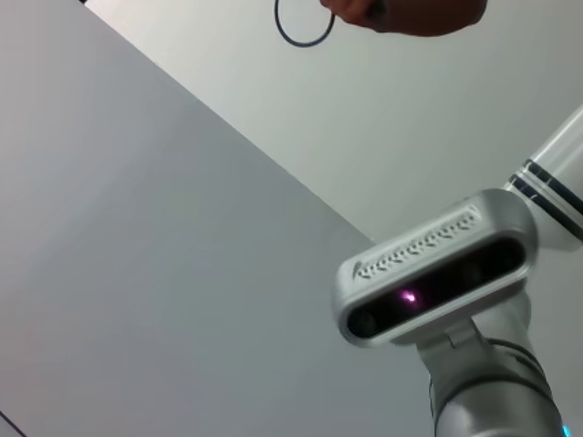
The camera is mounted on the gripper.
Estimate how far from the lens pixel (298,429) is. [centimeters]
87.8 cm.
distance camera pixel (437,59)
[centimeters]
274.9 cm.
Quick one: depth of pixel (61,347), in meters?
0.918 m.
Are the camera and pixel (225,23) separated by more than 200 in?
Nope.
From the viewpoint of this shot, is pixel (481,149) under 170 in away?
Yep.
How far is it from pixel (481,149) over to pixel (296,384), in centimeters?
198.7 cm.
